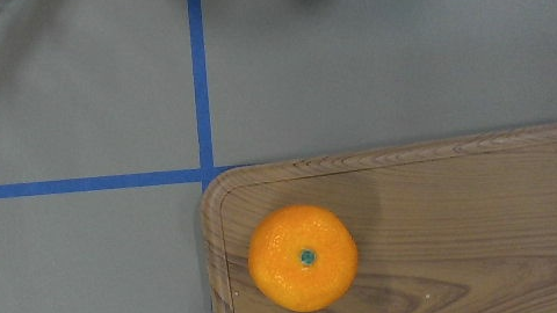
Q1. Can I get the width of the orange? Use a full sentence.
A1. The physical width of the orange comes out to 7.0 centimetres.

